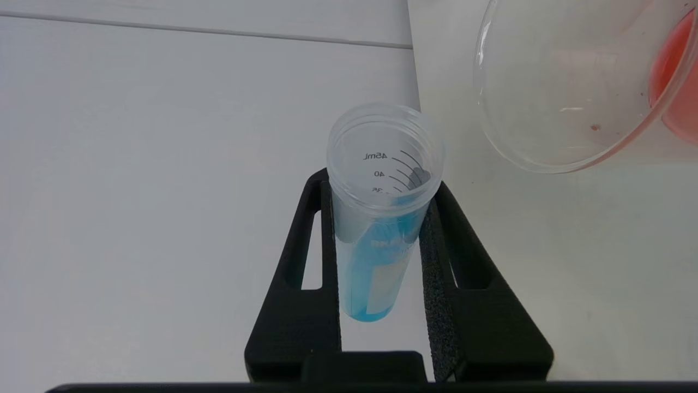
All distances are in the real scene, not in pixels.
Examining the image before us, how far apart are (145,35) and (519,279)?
418 millimetres

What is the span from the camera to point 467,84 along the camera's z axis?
1.125 ft

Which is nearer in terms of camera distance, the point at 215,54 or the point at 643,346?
the point at 643,346

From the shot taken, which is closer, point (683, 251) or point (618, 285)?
point (683, 251)

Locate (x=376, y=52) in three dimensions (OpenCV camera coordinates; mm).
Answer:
(37, -168, 419)

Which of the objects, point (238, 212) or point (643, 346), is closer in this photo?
point (643, 346)

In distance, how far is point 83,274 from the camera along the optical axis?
30.4 cm

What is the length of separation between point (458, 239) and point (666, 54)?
17.2 cm

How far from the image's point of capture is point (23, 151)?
1.012 ft

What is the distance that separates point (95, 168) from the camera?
321 mm

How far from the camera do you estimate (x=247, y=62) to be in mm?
376

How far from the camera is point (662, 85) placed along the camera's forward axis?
0.577ft

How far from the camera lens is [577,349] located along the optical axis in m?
0.235

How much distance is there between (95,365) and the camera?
0.292m

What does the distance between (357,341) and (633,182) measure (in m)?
0.269

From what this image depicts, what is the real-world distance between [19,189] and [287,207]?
0.233 metres

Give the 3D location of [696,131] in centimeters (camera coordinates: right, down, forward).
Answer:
(16.9, -3.0, 16.8)
